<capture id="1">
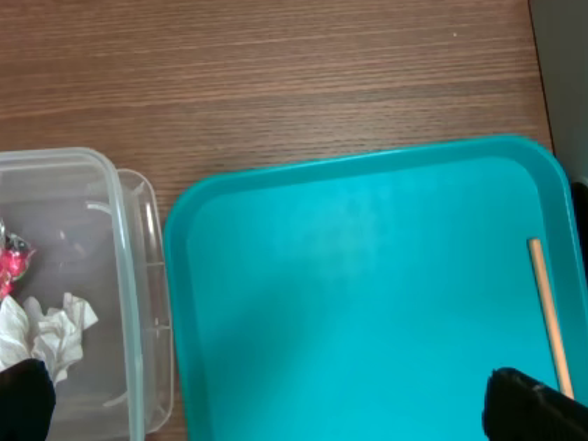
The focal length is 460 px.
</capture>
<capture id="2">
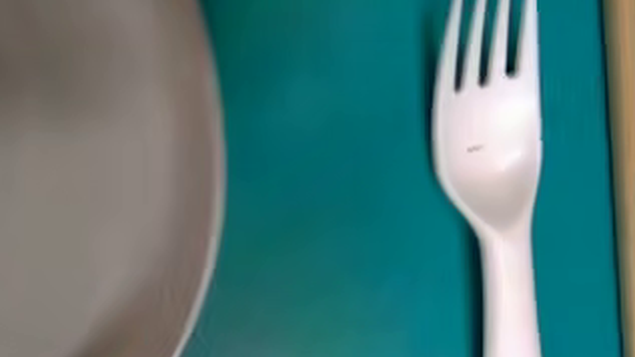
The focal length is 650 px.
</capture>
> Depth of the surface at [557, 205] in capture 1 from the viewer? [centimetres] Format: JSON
{"value_cm": 35.3}
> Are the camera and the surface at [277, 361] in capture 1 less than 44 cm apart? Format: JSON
{"value": true}
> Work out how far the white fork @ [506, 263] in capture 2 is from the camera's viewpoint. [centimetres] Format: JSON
{"value_cm": 15.6}
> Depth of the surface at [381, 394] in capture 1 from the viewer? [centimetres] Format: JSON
{"value_cm": 34.1}
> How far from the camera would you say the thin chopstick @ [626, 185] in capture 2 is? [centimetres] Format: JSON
{"value_cm": 16.3}
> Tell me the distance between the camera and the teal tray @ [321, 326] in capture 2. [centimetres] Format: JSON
{"value_cm": 16.1}
